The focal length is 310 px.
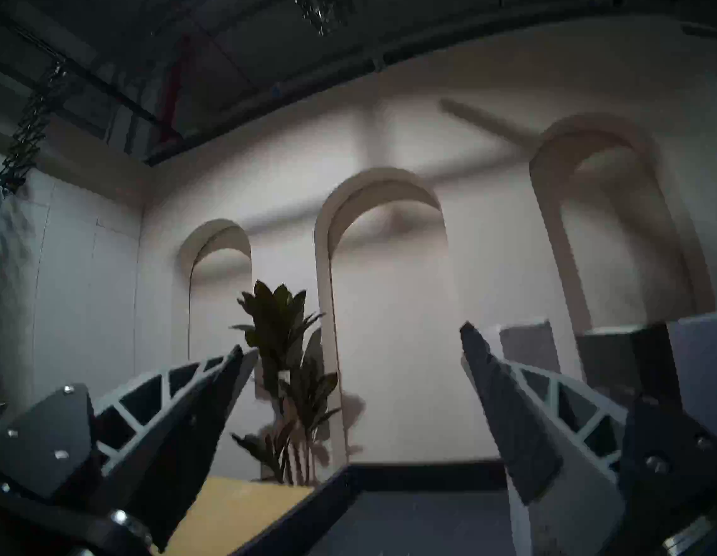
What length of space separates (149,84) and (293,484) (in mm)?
4975

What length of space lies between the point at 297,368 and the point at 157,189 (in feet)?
7.138

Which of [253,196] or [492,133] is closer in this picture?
[492,133]

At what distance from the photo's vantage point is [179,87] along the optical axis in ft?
11.969

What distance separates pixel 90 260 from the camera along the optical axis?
2056mm

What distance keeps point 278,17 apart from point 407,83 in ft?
7.761

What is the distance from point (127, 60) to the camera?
10.099ft

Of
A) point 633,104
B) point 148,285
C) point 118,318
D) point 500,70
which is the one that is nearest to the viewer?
point 633,104

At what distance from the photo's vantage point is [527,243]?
149.0 cm

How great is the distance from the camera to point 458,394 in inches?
64.24

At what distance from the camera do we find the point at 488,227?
1578 millimetres

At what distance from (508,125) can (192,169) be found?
2.446 meters

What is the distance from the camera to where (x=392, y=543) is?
37.6cm

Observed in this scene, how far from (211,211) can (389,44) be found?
71.20 inches

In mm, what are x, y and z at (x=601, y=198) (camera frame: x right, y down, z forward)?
(1382, -444, 1562)

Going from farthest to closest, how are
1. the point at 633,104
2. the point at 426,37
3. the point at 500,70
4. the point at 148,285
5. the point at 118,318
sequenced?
the point at 148,285, the point at 118,318, the point at 426,37, the point at 500,70, the point at 633,104

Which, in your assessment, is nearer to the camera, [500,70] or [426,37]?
[500,70]

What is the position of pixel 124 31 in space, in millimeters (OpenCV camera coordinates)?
(-2672, -2797, 2670)

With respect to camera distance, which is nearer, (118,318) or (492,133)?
(492,133)

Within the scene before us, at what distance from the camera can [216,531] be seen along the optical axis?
0.538 metres

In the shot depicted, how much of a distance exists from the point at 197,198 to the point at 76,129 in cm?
114.6

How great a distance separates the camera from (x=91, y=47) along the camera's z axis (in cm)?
273.0

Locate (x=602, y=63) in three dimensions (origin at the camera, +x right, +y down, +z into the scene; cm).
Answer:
(150.4, -131.4, 149.6)
